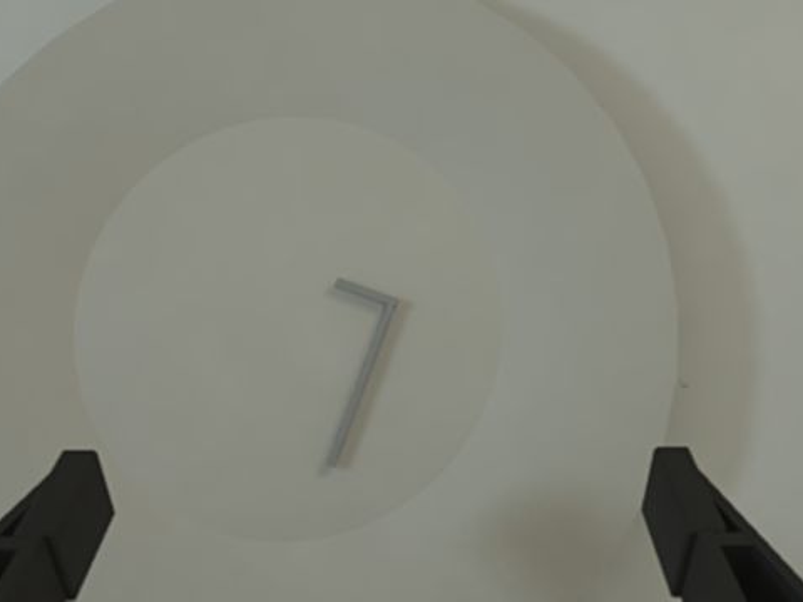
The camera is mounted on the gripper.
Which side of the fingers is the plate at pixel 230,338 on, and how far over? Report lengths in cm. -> I need to move sideways to line up with the plate at pixel 230,338, and the move is 4.5 cm to the left.
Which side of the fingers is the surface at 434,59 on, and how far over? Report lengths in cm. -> I need to move sideways to line up with the surface at 434,59, and the move is 1.3 cm to the right.
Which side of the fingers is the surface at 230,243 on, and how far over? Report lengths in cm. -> I need to move sideways to line up with the surface at 230,243, and the move is 4.6 cm to the left.
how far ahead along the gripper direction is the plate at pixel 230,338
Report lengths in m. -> Counting only the direction the gripper points, the plate at pixel 230,338 is ahead of the jaw tips by 0.067 m.
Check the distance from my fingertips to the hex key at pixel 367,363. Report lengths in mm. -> The gap between the jaw tips and the hex key at pixel 367,363 is about 61 mm.
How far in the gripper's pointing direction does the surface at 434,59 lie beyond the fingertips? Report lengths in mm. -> Measured along the approach axis, the fingertips are short of the surface at 434,59 by 114 mm.
